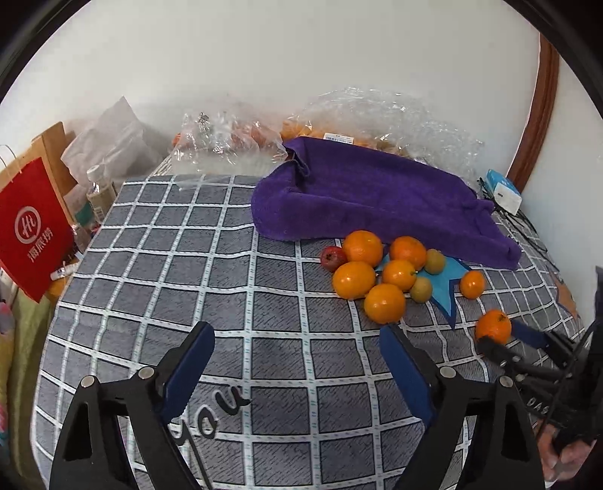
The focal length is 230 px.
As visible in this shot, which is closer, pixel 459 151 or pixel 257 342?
pixel 257 342

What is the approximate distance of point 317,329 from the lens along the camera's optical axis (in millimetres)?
171

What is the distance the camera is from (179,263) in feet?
0.647

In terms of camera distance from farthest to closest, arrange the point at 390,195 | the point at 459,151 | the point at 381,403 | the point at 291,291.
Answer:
the point at 459,151, the point at 390,195, the point at 291,291, the point at 381,403

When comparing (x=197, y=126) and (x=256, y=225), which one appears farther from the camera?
(x=197, y=126)

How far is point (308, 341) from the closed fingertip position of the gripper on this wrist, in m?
0.040

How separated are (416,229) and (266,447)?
244 millimetres

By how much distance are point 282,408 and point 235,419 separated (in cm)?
3.1

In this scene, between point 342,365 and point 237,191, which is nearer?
point 342,365

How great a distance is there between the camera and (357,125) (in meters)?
0.409

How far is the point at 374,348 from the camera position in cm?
16.3

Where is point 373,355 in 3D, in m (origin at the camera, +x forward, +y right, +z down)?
(0.160, 0.057, 0.071)

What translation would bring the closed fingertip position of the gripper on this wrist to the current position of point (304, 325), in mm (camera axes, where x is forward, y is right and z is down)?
(41, 5, 14)

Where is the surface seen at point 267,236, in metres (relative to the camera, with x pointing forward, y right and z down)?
(0.225, -0.030, -0.025)

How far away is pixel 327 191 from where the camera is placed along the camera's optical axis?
297 mm

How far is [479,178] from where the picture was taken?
1.536 feet

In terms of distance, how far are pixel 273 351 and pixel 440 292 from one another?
178 mm

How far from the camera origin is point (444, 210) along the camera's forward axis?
1.030ft

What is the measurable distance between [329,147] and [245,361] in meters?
0.349

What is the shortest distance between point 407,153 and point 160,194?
1.424 feet

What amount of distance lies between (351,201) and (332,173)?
0.257ft

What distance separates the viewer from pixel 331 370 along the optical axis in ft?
0.486

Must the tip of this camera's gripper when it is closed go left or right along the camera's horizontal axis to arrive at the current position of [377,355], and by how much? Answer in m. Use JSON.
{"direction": "right", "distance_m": 0.060}

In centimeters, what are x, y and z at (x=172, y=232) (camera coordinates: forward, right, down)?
(22.3, -13.5, -3.1)

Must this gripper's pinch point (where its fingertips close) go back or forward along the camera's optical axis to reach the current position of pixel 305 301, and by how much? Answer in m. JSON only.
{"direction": "forward", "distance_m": 0.057}

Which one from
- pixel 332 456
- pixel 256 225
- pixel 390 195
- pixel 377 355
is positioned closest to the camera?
pixel 332 456

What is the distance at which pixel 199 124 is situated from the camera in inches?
11.89
